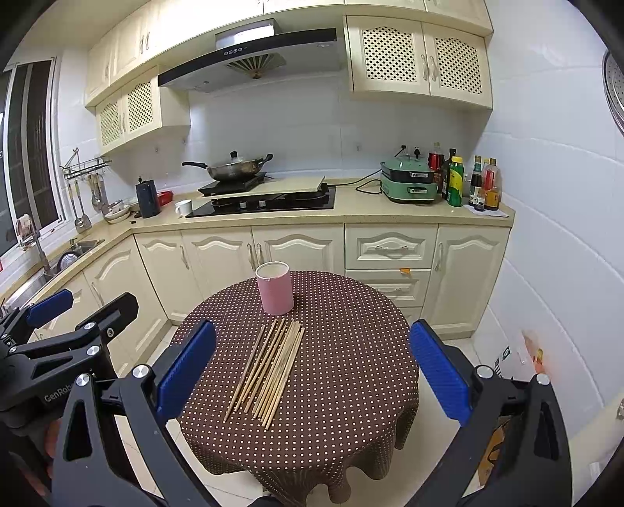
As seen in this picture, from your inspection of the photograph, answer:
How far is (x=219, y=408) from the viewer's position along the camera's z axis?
13.41 inches

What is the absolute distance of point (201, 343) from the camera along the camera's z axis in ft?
0.31

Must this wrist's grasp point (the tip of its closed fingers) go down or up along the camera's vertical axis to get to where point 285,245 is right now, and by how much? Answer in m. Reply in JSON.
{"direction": "up", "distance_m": 0.073}

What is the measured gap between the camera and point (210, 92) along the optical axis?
4.021ft

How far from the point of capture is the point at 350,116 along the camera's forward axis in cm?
123.2

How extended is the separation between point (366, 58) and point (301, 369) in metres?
1.22

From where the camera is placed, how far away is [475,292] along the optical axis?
1.03 m

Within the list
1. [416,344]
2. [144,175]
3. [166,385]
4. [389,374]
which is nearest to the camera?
[166,385]

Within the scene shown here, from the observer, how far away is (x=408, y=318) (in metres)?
1.15

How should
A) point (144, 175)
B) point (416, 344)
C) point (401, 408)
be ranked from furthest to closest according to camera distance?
point (144, 175) → point (401, 408) → point (416, 344)

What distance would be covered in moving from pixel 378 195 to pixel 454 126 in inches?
29.02

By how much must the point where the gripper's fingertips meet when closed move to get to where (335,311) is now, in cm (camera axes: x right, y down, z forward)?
(5.9, 10.2, 43.9)

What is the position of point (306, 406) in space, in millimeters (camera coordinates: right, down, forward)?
(-8, 259, 348)

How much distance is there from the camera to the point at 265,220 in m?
0.99

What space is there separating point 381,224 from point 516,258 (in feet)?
2.23

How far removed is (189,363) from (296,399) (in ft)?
1.15

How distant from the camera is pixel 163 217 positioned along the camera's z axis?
47.38 inches

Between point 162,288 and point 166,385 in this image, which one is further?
point 162,288

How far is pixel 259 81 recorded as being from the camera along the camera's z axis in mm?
1180

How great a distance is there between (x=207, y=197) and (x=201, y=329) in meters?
1.19

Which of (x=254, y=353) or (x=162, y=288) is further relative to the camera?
(x=162, y=288)

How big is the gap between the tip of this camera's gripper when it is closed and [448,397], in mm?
81

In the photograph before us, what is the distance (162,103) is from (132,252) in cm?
90.6

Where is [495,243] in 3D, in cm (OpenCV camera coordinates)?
(86.8, -5.2, 89.0)

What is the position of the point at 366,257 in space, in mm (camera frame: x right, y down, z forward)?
(236, 14, 1019)

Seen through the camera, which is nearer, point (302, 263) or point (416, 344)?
point (416, 344)

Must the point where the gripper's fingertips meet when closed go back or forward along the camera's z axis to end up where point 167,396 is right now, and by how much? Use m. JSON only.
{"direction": "back", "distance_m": 0.065}
